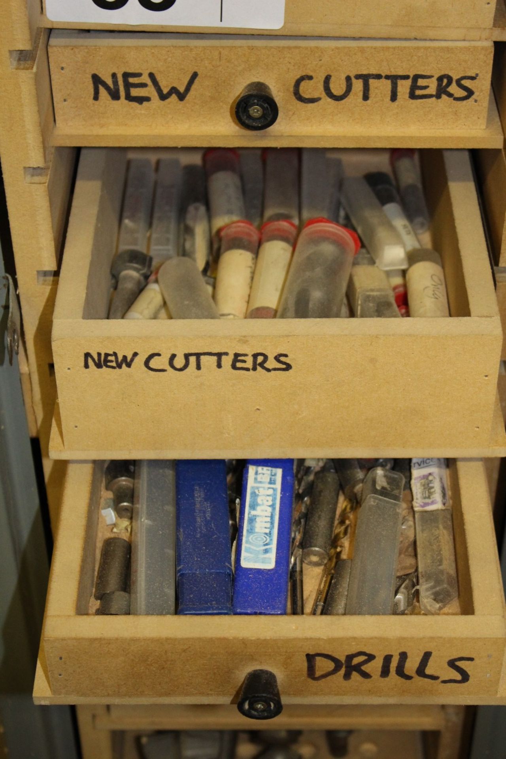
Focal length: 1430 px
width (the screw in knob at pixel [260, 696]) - 2.3 centimetres.
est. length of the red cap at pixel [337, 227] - 3.0 centimetres.
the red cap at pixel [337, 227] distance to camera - 76.0 centimetres.
